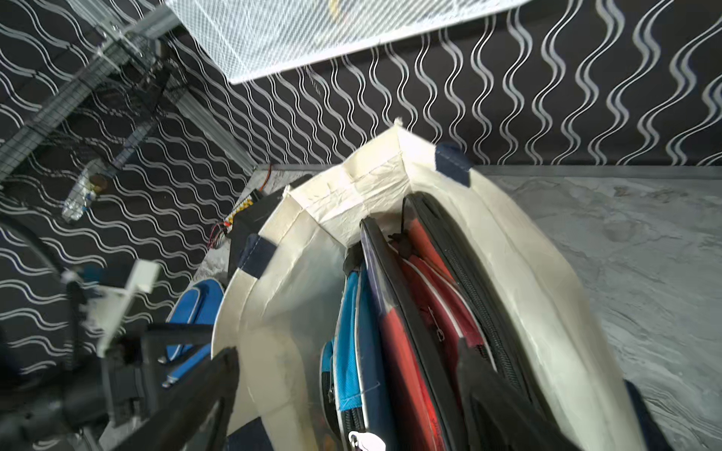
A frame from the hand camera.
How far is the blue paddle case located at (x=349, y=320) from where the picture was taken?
10.2 in
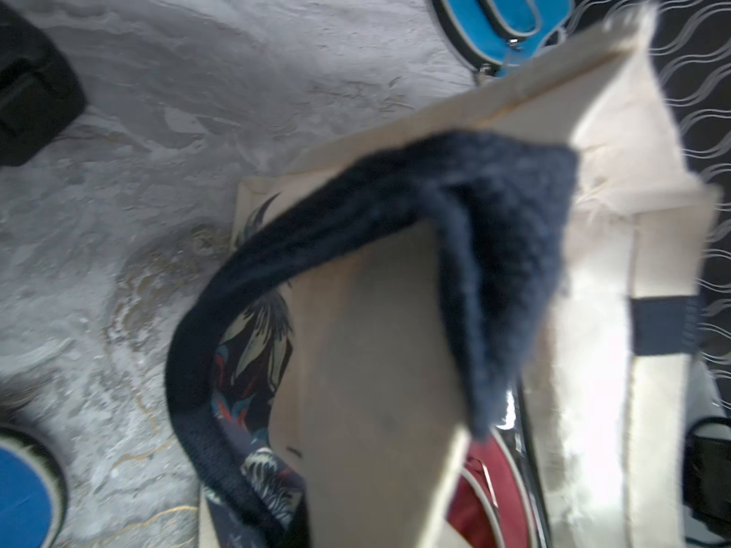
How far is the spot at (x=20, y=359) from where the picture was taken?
7.5 in
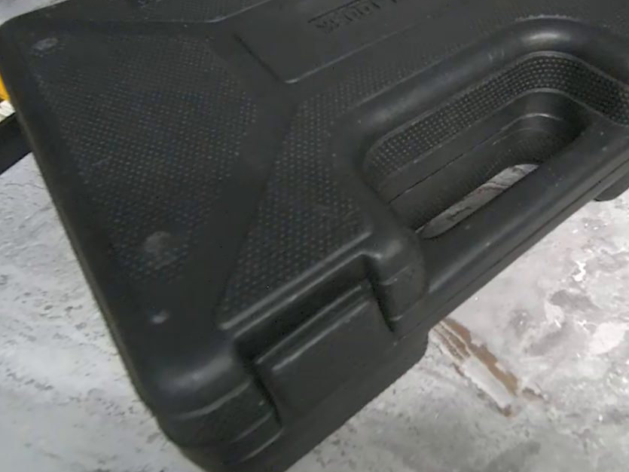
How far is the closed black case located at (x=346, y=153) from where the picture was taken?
5.6 in
